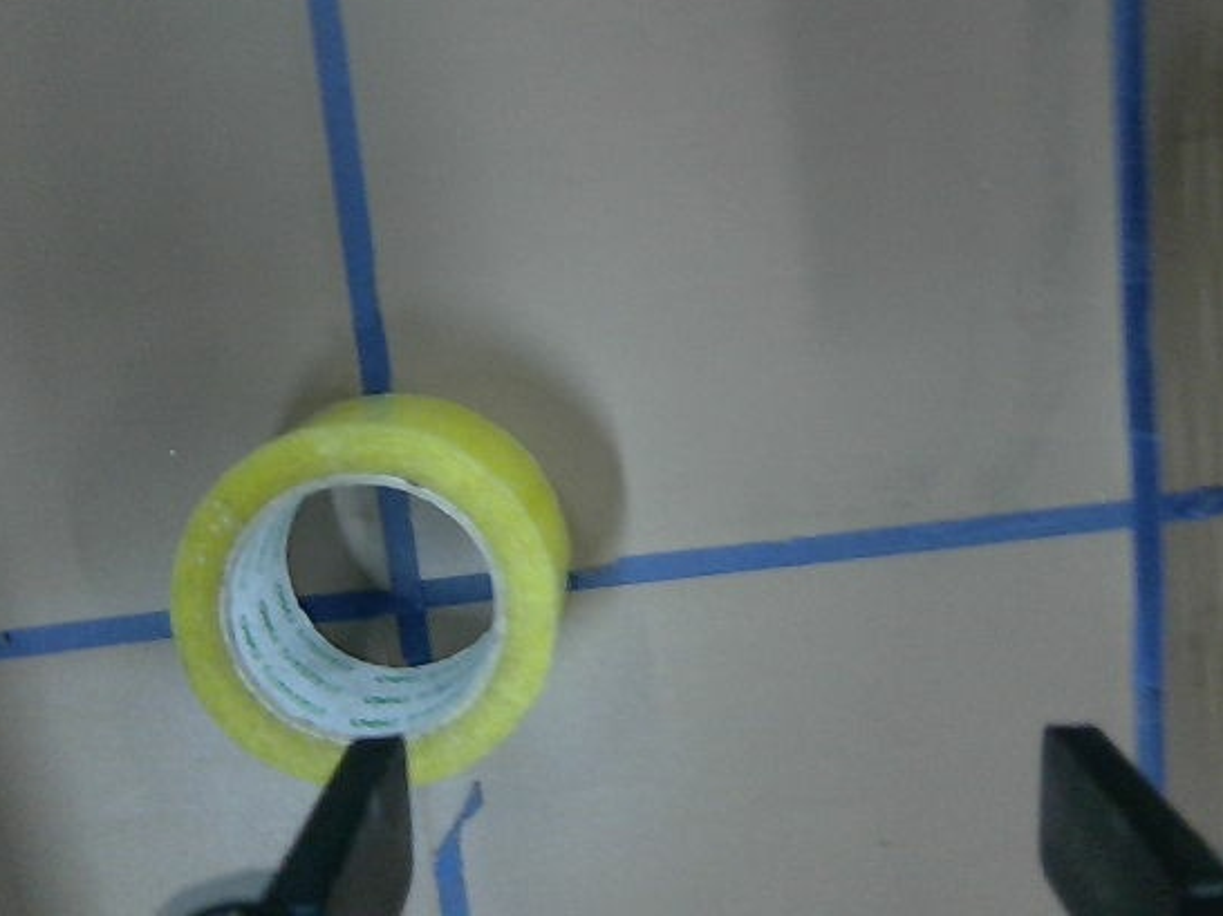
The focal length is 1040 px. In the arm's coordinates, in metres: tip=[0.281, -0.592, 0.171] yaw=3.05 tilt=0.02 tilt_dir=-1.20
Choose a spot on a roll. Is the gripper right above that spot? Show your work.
Roll: pixel (290, 697)
Where the gripper would land: (688, 512)
Error right in the picture ≈ -0.119 m
Error up in the picture ≈ -0.045 m
Picture right, in the arm's axes = (cos(yaw), sin(yaw)) = (cos(3.05), sin(3.05)) = (-0.996, 0.091)
Picture up, in the arm's axes = (-sin(yaw), cos(yaw)) = (-0.091, -0.996)
Move = error right * picture right + error up * picture up = -0.119 * (-0.996, 0.091) + (-0.045) * (-0.091, -0.996) = (0.123, 0.034) m
Target = tip + move = (0.281, -0.592) + (0.123, 0.034) = (0.404, -0.558) m
Length of the move = sqrt(0.123^2 + 0.034^2) = 0.128 m
Lined up (within 0.02 m)? 0.128 >= 0.02, so no
